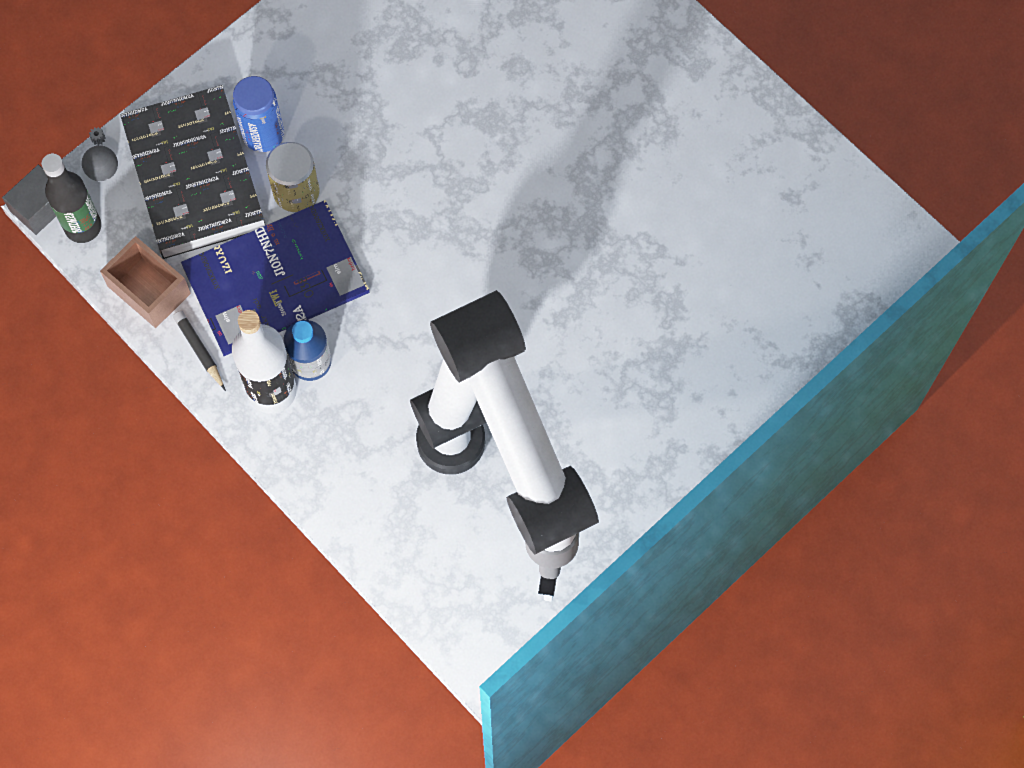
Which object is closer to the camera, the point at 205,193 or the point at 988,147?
the point at 205,193

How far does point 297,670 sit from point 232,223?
922 mm

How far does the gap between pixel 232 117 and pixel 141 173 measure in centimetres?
17.0

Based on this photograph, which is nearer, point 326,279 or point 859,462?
point 326,279

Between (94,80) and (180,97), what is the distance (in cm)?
89.3

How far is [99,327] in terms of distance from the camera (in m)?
3.954

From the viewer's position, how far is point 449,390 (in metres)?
2.662

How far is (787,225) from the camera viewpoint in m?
3.267

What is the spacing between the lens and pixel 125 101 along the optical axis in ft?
13.491

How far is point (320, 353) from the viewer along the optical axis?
3096mm

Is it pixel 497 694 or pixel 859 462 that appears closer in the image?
pixel 497 694

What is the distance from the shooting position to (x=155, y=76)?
4.130 meters

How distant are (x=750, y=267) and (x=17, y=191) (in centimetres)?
115.2

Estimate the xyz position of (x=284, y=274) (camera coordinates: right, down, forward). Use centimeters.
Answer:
(-35.5, -17.1, 322.4)

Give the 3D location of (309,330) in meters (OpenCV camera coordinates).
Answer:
(-0.300, -0.079, 3.064)

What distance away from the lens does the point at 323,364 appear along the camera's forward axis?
314.3cm

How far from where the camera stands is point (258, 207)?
3.238m
